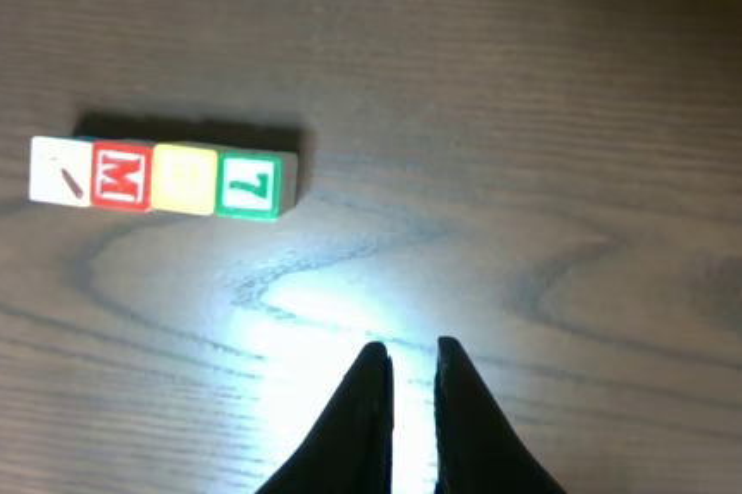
**Question:** The yellow block seen at (186, 166) — how wide is it in reality?
Options: 6 cm | 2 cm | 1 cm | 3 cm
**Answer:** 3 cm

**Question:** Judging by the image, how wide do you think the red-faced block seen at (121, 166) is? Roughly is fine.
**Answer:** 3 cm

**Question:** So how far away from us is the yellow block seen at (186, 166) in this picture?
Options: 26 cm | 18 cm
**Answer:** 26 cm

